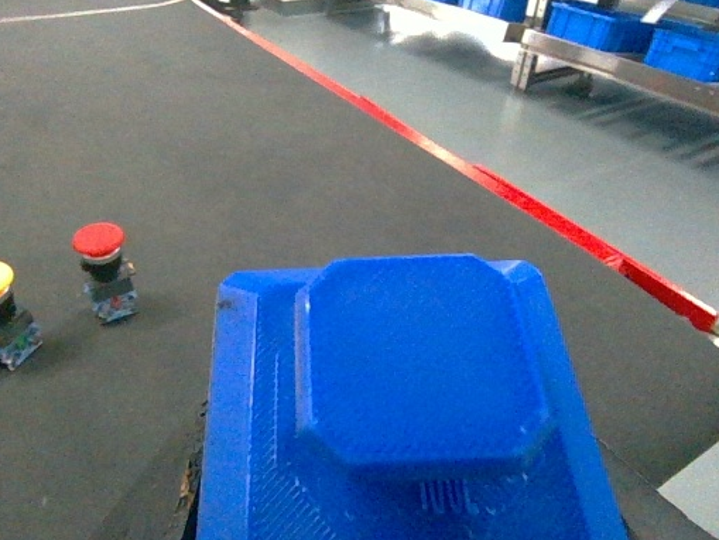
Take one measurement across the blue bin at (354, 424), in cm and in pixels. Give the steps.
Physical size ≈ 4.7 cm
Edge pixels: (206, 424), (589, 424)
Apparent size = 589 − 206 = 383 px
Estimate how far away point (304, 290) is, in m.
0.07
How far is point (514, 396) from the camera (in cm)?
6.3
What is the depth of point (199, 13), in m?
1.30
